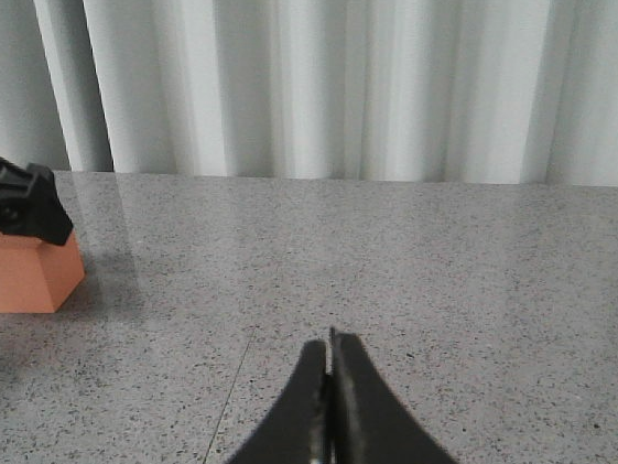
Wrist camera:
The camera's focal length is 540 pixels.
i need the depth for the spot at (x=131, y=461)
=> That's 32.5 centimetres.
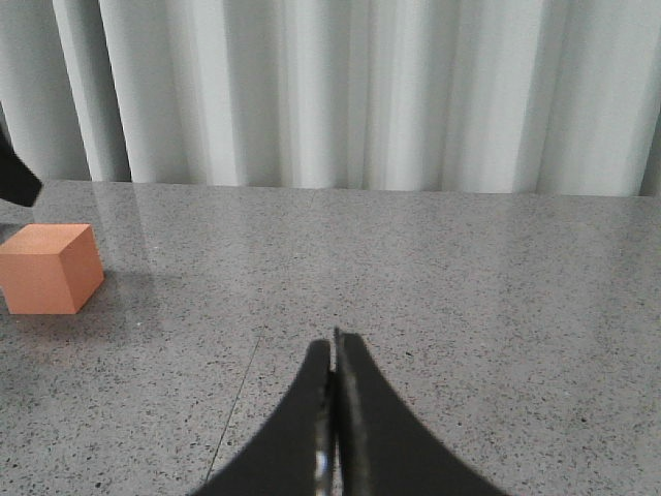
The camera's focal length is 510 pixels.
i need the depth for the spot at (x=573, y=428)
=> That's 33.6 centimetres.
